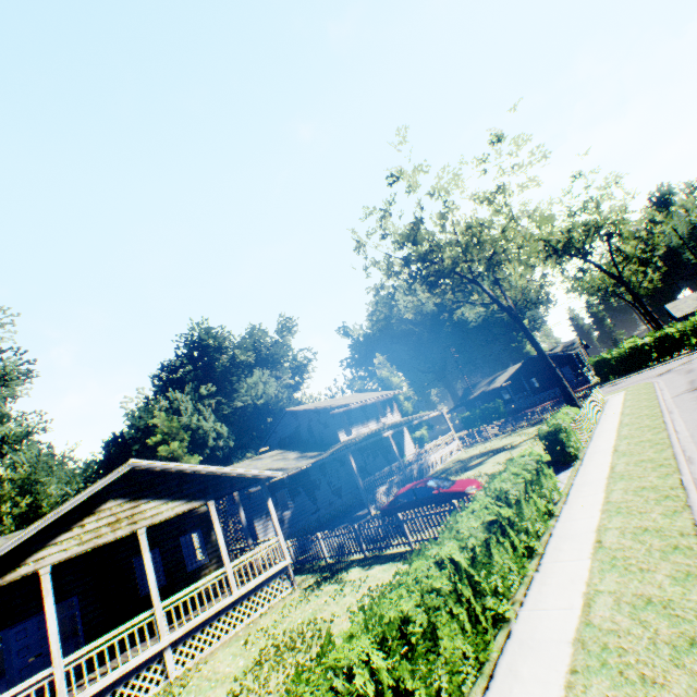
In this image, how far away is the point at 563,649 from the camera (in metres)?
5.51

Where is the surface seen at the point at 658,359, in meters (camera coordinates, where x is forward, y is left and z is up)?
(38.16, -33.92, -1.25)

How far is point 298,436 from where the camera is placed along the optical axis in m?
34.0

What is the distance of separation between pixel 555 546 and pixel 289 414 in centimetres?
2841

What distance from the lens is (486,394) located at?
202ft

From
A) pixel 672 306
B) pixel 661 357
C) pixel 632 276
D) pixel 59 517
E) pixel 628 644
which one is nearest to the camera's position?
pixel 628 644

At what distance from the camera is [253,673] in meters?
8.98

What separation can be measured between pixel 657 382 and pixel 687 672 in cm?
2900

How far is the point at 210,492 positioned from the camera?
1388 centimetres

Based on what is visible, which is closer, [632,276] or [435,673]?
[435,673]

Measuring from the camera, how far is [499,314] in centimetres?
7819

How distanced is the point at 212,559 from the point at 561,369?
54584 mm

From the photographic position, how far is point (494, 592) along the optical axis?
703 cm

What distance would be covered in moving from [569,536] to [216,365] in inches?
1858

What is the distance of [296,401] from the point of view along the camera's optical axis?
48469 mm

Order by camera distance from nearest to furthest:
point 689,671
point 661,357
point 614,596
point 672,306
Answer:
1. point 689,671
2. point 614,596
3. point 661,357
4. point 672,306

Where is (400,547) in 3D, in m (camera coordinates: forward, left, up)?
(13.58, -2.02, -7.74)

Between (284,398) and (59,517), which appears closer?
(59,517)

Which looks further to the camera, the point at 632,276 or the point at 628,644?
the point at 632,276

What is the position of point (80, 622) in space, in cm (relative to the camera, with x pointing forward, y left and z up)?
(1250, 963, -982)

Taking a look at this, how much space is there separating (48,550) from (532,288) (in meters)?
32.3

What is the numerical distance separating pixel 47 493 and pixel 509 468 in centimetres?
7553

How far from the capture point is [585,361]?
53875 mm
